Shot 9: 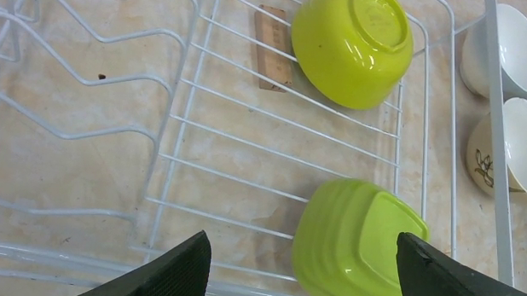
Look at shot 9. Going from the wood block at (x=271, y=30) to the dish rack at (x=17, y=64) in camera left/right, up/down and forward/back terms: 6.1 inches to the left, 2.4 inches down and 3.4 inches back.
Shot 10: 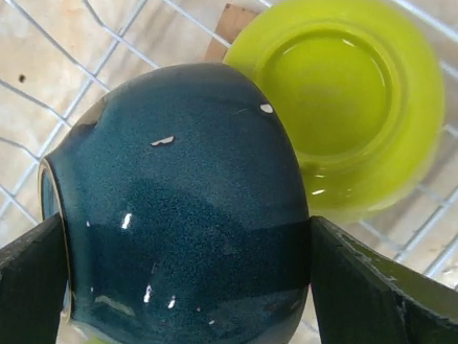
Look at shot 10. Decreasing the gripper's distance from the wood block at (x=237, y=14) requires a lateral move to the right.
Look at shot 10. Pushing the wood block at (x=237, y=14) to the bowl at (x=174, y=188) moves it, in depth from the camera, closer
